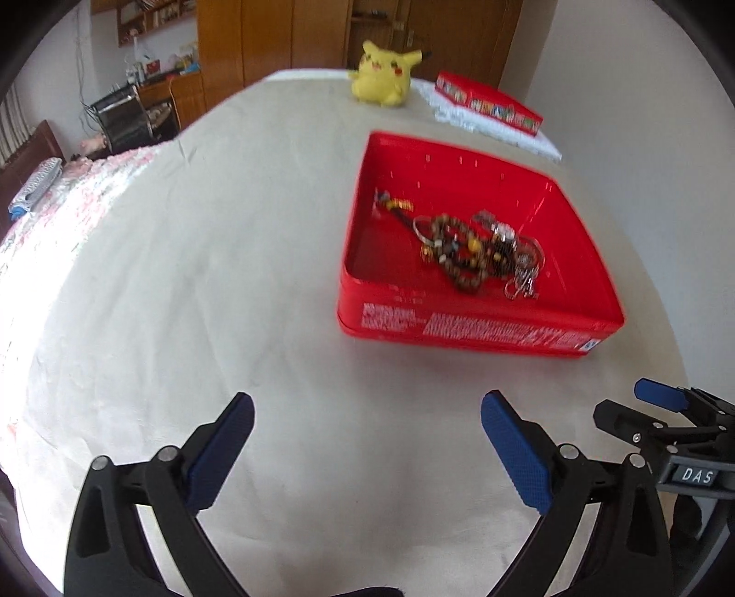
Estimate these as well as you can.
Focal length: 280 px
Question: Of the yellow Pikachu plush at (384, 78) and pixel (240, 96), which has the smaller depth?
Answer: the yellow Pikachu plush at (384, 78)

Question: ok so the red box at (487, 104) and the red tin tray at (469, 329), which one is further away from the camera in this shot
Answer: the red box

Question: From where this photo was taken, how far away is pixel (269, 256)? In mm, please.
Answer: 244 millimetres

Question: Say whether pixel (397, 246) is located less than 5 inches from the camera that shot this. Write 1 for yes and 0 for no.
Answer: 0

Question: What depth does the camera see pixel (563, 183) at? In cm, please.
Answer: 45.1 centimetres

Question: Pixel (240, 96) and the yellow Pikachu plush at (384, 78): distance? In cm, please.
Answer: 39.1 centimetres

